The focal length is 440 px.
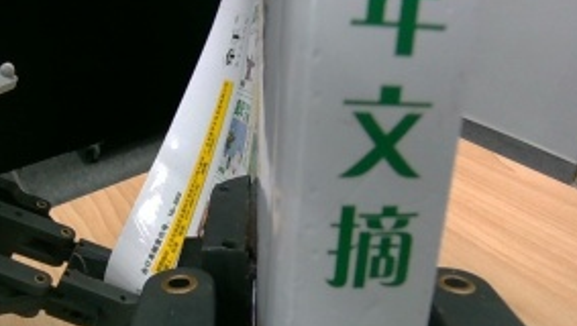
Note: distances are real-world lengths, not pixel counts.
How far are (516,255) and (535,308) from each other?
51mm

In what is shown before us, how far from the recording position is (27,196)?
0.718ft

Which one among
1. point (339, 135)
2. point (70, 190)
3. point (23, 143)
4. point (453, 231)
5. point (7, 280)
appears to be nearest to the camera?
point (339, 135)

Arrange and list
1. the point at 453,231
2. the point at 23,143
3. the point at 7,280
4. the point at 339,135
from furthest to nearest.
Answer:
the point at 23,143
the point at 453,231
the point at 7,280
the point at 339,135

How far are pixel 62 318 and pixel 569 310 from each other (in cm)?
30.9

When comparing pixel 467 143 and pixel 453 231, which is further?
pixel 467 143

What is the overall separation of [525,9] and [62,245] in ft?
4.861

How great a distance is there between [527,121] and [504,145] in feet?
0.367

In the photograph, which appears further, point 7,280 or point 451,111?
point 7,280

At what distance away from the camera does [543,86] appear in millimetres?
1396

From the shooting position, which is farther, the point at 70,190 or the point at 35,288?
the point at 70,190

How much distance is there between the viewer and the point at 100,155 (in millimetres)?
1615

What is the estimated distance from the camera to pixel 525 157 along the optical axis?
4.941 feet

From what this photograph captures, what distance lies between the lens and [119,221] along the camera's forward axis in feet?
1.210

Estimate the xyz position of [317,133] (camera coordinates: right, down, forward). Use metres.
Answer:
(0.003, -0.003, 0.047)

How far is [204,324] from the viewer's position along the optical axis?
0.201 feet

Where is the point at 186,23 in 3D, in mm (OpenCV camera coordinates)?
(-328, -447, 1418)

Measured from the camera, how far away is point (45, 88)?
122.1cm

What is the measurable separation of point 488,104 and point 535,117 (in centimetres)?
15.5

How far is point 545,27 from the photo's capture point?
1.339 m

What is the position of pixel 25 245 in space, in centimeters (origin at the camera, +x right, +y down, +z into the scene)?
(-13.2, 4.1, 20.9)

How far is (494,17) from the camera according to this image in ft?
4.714
